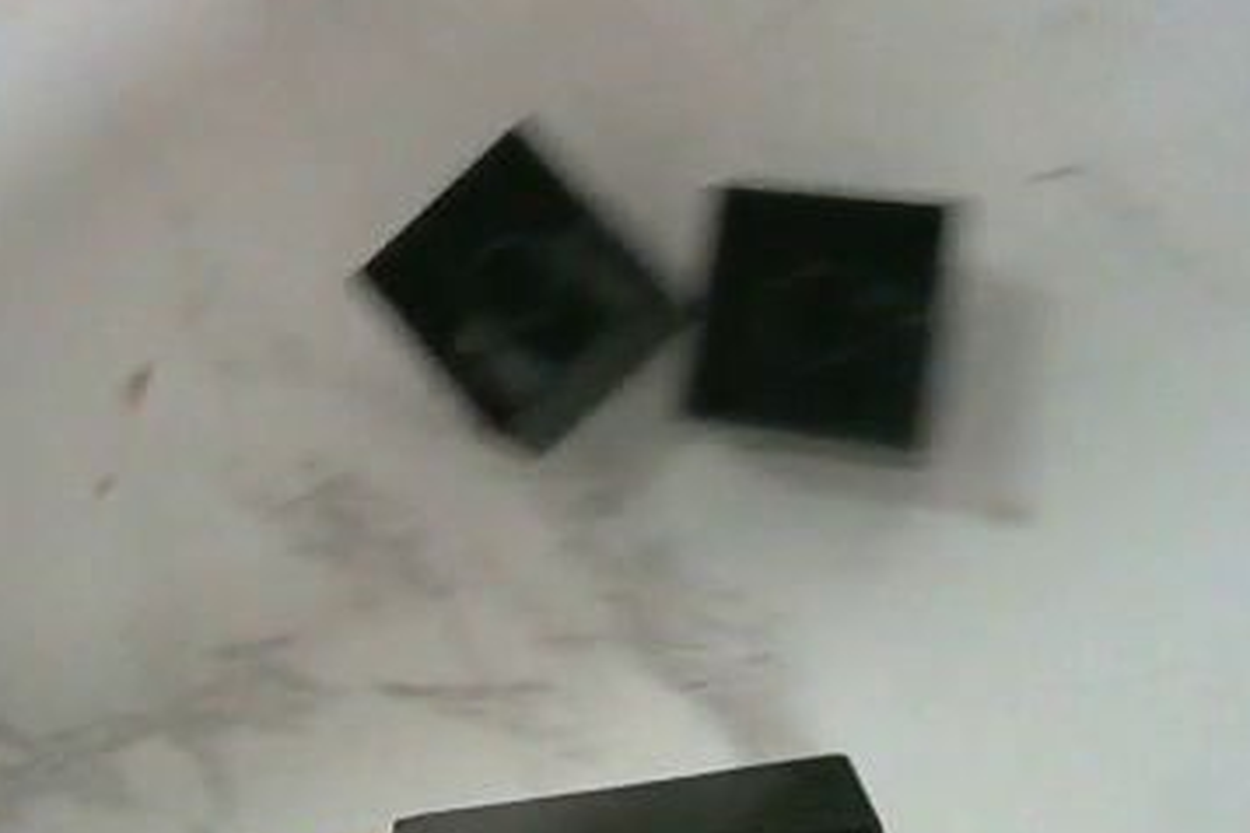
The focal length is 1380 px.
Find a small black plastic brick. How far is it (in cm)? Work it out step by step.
Pixel: (516, 285)
Opposite edges: (438, 198), (607, 390)
Apparent size = √((607 - 438)² + (390 - 198)²) = 256 px
Actual size ≈ 3.4 cm
Depth = focal length · actual size / apparent size = 1380 · 3.4 / 256 = 18.3 cm
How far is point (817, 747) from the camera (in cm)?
18.6
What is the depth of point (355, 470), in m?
0.208
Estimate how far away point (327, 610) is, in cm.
20.5
